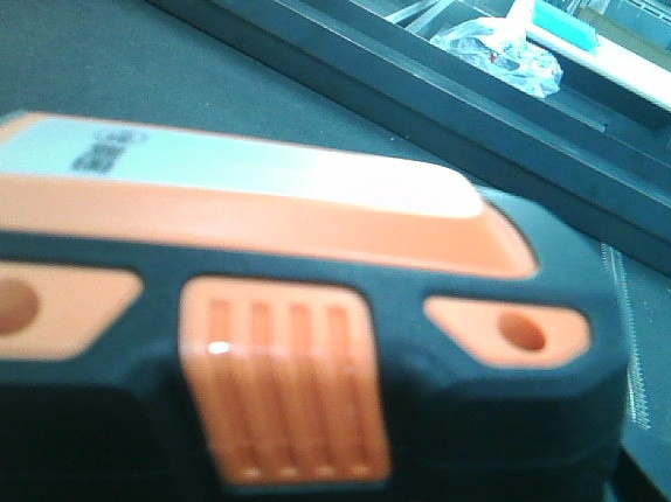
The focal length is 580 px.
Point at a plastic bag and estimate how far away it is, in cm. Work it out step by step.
Pixel: (492, 43)
Opposite edges: (458, 25), (560, 78)
Size in the image = √((560 - 458)² + (78 - 25)²) = 115 px
True size ≈ 26.9 cm
Distance from the camera = focal length · true size / size in the image = 580 · 26.9 / 115 = 135.7 cm
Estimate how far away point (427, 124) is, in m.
0.706
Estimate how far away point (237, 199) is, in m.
0.069
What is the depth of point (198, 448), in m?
0.058
